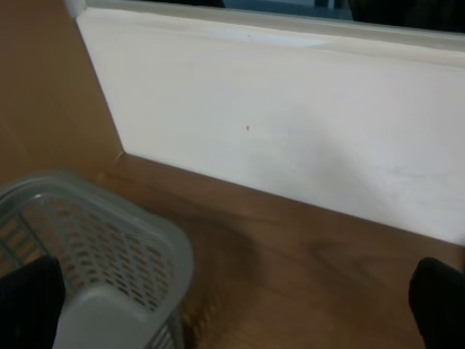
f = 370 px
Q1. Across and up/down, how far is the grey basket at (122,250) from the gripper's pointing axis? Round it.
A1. left: 15 cm, then down: 27 cm

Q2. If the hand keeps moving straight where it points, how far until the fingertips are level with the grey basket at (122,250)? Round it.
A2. approx. 31 cm

